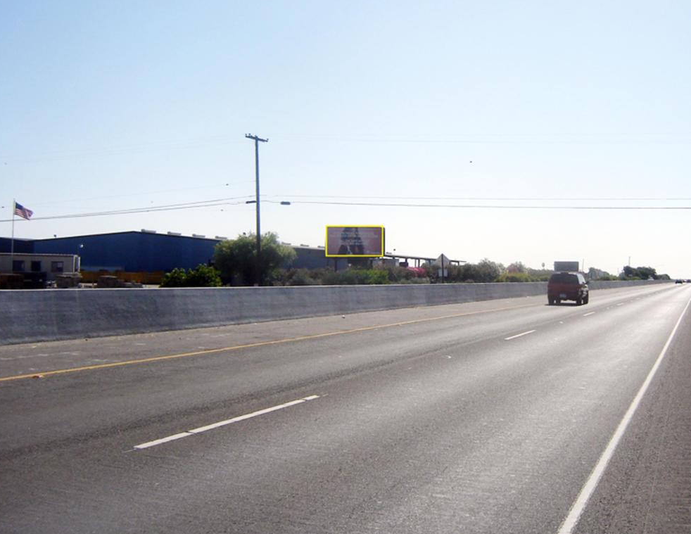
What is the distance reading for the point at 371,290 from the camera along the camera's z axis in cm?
3268

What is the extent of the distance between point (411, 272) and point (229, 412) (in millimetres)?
67111

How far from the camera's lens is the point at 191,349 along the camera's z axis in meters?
16.1

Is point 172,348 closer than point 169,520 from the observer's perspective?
No

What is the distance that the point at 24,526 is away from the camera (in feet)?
17.1

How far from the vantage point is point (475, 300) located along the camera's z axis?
45.9 meters

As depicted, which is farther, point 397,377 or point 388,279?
point 388,279

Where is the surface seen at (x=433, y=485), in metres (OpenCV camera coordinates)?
(0.76, 1.90, 6.28)

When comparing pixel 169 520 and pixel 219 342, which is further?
pixel 219 342

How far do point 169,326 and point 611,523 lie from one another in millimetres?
16115

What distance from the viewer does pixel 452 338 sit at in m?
19.7

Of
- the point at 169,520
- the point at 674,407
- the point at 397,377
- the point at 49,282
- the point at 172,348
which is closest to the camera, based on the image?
the point at 169,520

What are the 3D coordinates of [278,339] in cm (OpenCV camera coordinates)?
(-174, 188, 1875)

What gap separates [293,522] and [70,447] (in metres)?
3.16

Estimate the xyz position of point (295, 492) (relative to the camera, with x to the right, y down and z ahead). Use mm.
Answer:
(-413, 1878, 6036)

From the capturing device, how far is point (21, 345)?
15701 millimetres

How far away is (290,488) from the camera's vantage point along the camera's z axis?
613 centimetres

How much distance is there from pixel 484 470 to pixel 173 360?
864 cm

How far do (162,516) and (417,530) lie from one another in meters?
1.91

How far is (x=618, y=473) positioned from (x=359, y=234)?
199 feet

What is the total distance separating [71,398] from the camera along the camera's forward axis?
32.6 ft

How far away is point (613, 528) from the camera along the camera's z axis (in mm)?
5346

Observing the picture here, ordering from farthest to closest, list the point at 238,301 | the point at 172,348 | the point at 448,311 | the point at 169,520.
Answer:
the point at 448,311 > the point at 238,301 > the point at 172,348 > the point at 169,520
